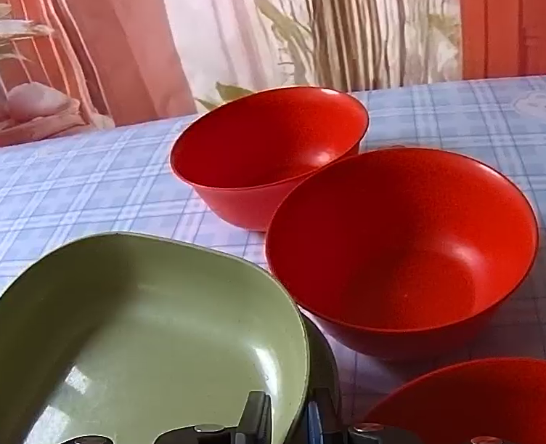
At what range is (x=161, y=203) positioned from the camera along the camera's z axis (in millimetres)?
374

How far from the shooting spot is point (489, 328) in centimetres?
23.3

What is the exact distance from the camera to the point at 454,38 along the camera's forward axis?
1.504ft

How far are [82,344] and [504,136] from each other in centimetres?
29.8

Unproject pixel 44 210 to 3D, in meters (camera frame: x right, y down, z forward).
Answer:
(-0.182, -0.012, 0.408)

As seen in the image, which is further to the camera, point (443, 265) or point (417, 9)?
point (417, 9)

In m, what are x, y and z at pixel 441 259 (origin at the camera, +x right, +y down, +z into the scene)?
(0.085, 0.018, 0.265)

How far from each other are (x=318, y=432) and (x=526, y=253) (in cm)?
13.9

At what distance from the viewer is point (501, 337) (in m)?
0.228

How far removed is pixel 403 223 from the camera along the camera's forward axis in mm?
274

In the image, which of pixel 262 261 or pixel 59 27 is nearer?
pixel 262 261

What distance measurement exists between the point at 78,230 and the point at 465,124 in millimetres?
287

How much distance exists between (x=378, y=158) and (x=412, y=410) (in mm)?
141

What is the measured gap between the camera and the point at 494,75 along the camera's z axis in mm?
466

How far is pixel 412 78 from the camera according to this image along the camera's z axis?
504 millimetres

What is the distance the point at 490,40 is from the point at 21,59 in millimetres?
511

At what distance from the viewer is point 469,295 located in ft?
0.802

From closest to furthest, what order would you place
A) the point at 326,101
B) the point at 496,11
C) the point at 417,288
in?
the point at 417,288
the point at 326,101
the point at 496,11

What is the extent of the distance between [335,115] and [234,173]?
7.5 centimetres

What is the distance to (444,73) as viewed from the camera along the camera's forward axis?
0.485 m

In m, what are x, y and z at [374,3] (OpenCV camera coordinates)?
(0.091, -0.203, 0.468)

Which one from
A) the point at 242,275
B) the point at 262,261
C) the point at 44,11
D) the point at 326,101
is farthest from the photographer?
the point at 44,11

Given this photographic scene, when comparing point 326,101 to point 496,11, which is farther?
point 496,11
